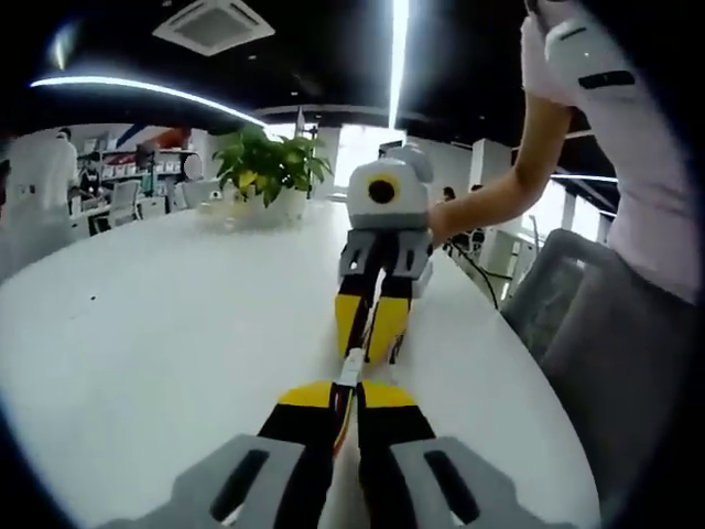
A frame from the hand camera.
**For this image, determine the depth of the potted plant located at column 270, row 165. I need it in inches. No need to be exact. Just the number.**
23

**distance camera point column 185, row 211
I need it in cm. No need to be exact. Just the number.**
94

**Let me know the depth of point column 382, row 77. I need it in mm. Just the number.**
2775

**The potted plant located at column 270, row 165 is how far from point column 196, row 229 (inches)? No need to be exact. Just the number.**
12

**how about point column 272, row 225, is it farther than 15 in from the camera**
Yes.

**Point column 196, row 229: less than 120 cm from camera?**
Yes.

